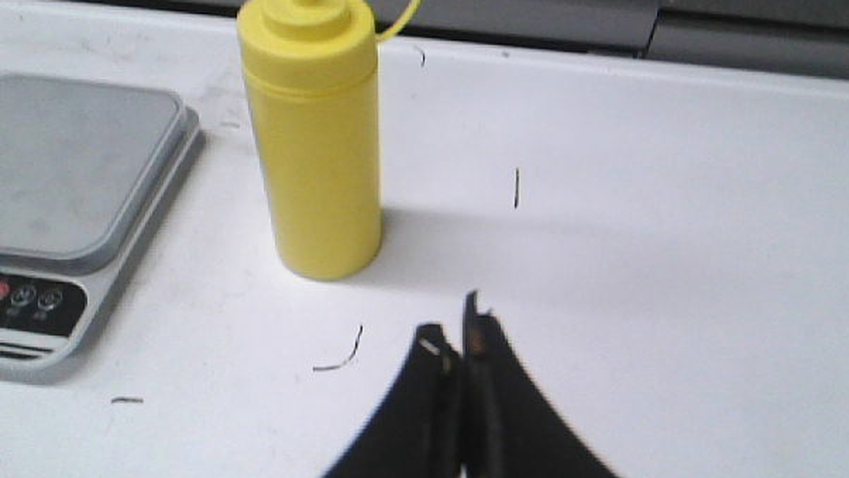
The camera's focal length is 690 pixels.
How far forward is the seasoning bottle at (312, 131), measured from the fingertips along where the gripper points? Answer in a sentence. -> For the fingertips to be even with the seasoning bottle at (312, 131), the arm must advance 21.1 centimetres.
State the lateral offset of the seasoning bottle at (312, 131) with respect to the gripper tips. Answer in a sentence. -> To line the gripper up with the seasoning bottle at (312, 131), it needs to move 6.7 centimetres left.
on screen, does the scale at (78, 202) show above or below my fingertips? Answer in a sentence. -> The scale at (78, 202) appears above the fingertips in the photo.
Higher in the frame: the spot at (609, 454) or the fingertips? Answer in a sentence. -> The fingertips are higher in the frame.
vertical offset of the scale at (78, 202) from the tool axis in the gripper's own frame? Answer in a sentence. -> The gripper's vertical error to the scale at (78, 202), expressed in its own frame, is 7.6 centimetres down.
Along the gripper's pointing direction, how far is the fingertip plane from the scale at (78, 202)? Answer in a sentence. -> The along-axis distance from the fingertips to the scale at (78, 202) works out to 26.4 centimetres.
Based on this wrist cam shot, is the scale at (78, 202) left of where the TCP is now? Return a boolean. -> True
